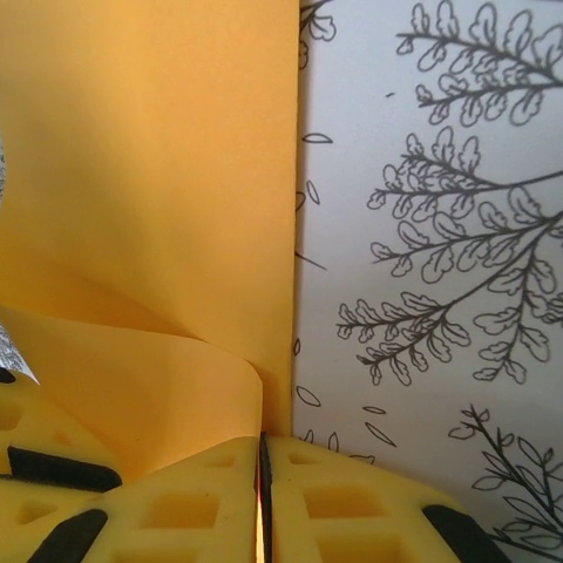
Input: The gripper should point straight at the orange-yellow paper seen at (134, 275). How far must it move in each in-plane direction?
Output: 0.028 m to the left; 0.031 m up
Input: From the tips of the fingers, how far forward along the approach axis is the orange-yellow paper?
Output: About 0.022 m
